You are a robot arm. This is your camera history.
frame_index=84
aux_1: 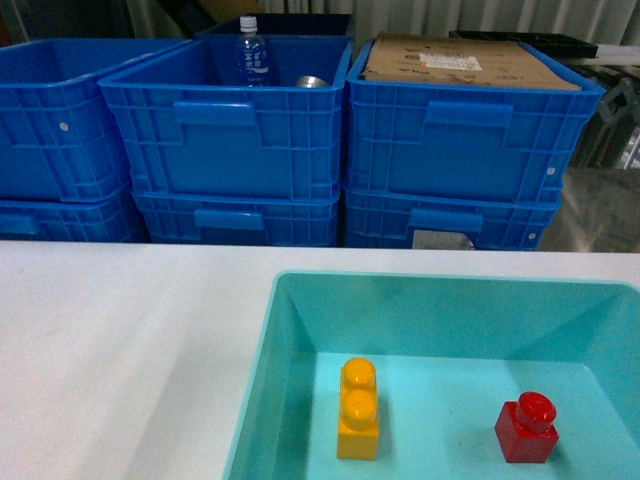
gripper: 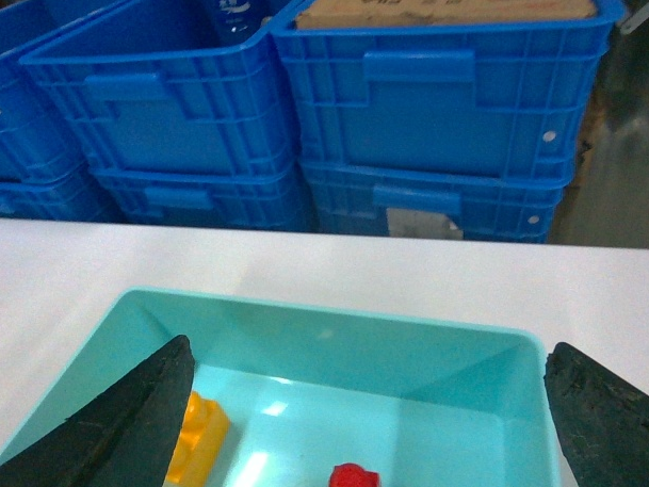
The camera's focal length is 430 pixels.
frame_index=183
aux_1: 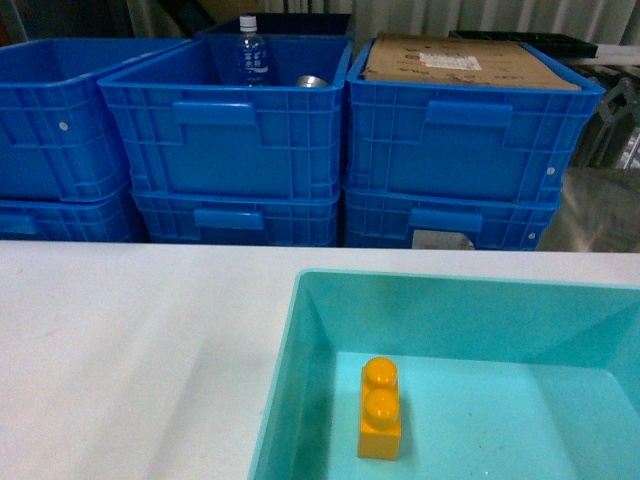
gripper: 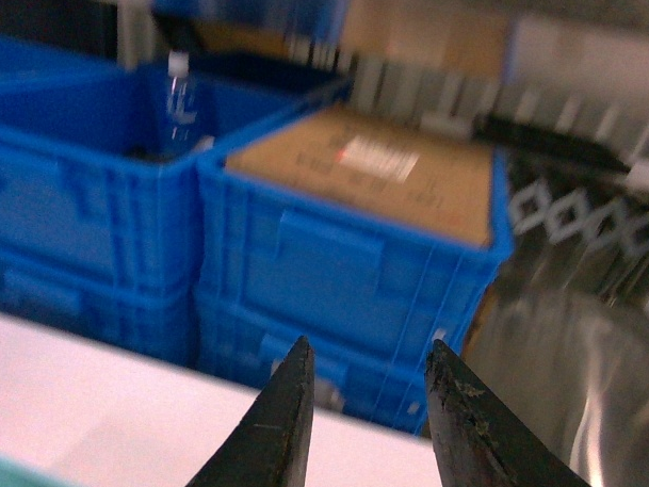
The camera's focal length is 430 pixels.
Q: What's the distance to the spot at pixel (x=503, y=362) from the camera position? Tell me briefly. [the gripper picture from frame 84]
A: Maybe 281 millimeters.
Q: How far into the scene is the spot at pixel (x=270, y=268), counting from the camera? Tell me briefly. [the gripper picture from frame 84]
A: Roughly 492 millimeters from the viewpoint.
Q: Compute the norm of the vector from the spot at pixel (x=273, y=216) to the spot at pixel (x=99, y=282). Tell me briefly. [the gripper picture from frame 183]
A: ~228 millimeters
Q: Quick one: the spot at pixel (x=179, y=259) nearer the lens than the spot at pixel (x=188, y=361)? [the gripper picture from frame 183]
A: Yep
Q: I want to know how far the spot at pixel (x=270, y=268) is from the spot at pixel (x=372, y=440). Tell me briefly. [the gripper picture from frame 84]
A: Around 231 millimeters.
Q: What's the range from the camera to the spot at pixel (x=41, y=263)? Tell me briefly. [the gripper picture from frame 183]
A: Maybe 503 millimeters.
